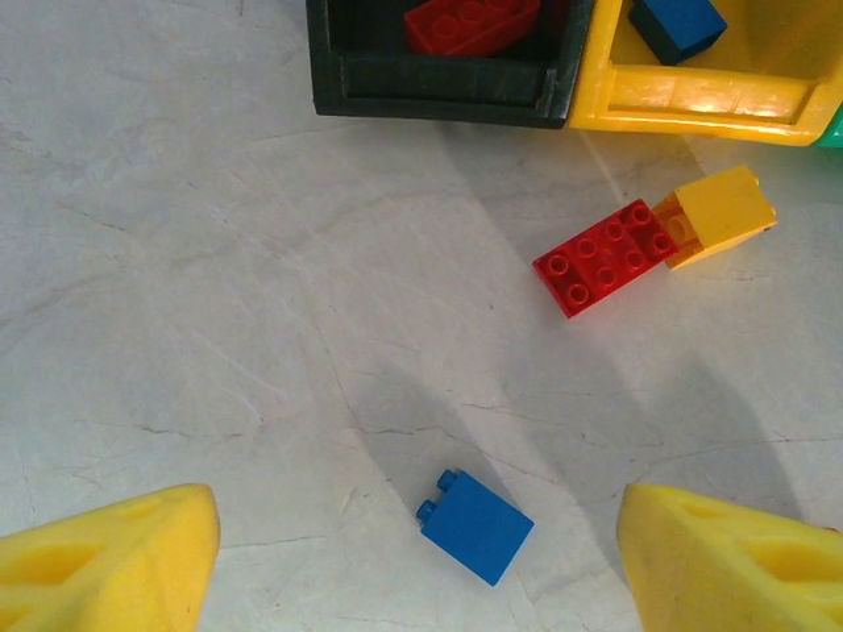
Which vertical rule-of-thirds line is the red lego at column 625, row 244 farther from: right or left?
Left.
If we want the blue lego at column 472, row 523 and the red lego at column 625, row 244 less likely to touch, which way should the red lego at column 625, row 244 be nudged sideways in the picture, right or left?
Right.
